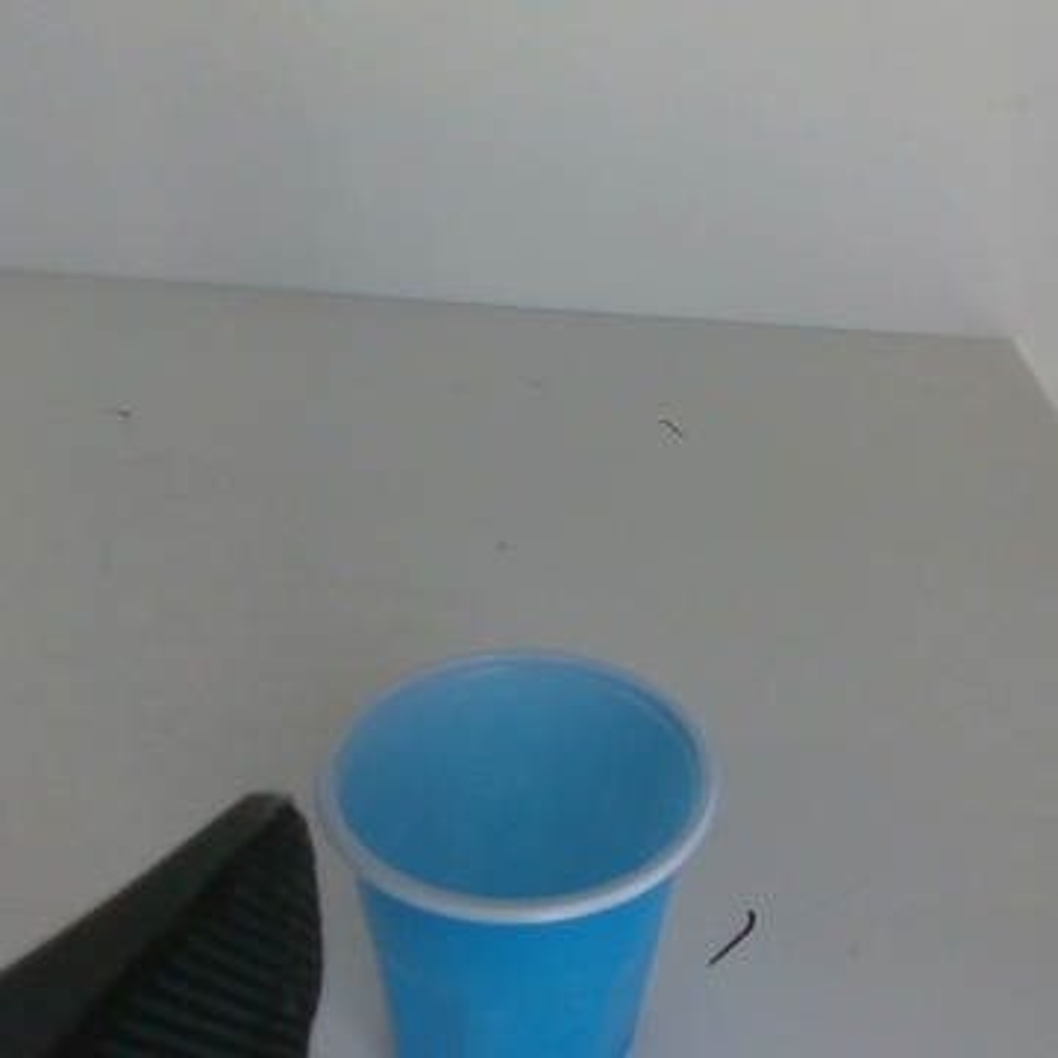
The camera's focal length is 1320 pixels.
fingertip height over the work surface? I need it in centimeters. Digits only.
14.8
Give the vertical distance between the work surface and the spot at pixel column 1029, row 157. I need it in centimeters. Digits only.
8.7
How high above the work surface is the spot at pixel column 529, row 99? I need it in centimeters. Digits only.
9.8
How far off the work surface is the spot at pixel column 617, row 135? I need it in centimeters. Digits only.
8.5
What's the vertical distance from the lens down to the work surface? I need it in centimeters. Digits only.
23.7
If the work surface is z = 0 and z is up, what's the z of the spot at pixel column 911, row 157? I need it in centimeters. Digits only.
8.4
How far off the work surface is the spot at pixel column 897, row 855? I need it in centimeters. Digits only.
0.0
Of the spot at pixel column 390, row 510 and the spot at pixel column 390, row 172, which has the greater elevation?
spot at pixel column 390, row 172
